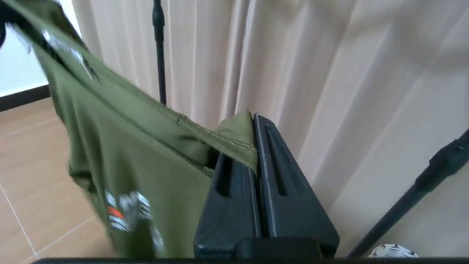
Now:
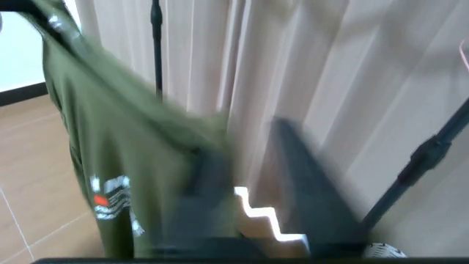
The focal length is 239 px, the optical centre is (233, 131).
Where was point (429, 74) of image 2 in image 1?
[442, 73]
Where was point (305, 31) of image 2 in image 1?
[312, 30]
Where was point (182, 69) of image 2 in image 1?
[184, 70]
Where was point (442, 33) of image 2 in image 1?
[457, 30]
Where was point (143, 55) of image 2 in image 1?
[144, 57]
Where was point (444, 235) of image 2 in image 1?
[457, 235]
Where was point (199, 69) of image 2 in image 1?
[203, 70]
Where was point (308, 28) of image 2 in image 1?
[315, 28]
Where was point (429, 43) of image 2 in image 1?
[443, 41]
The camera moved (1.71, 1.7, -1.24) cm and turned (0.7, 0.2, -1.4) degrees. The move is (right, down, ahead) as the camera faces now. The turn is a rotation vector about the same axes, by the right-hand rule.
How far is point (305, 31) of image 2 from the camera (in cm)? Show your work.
Match in image 1: (312, 30)
Lens distortion: small
Without the rotation = (312, 30) rotated by (-0.7, -0.2, 1.4) degrees = (313, 35)
Shift in x = 313 − 305 = 8 px, too small to triangulate
Depth by eye ≈ 61.8 cm
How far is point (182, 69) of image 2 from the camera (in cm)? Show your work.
Match in image 1: (184, 70)
Lens distortion: small
Without the rotation = (184, 70) rotated by (-0.7, -0.2, 1.4) degrees = (185, 72)
Shift in x = 185 − 182 = 3 px, too small to triangulate
Depth by eye ≈ 99.5 cm
